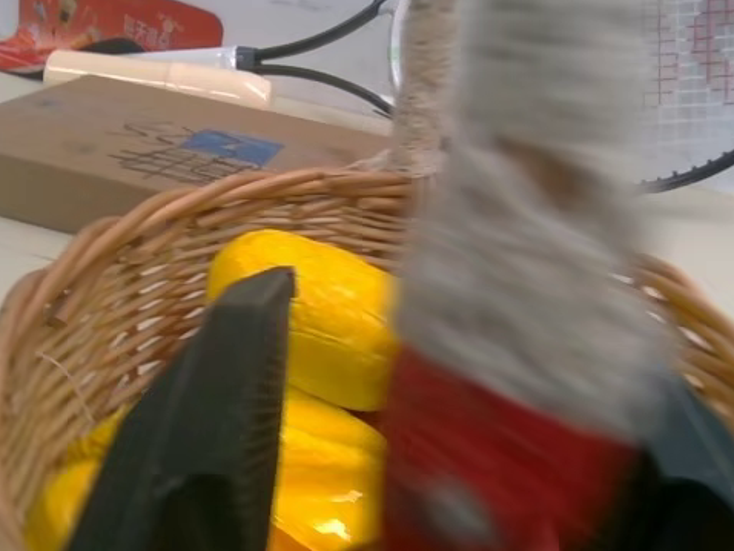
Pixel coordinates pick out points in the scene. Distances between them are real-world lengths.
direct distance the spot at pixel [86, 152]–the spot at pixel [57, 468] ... 213 millimetres
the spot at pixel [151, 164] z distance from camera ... 326 millimetres
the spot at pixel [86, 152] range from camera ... 326 millimetres
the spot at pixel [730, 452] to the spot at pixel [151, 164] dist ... 314 millimetres
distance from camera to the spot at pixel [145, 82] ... 519 millimetres
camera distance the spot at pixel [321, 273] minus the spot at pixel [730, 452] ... 129 millimetres
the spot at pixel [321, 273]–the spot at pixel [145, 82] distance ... 408 millimetres
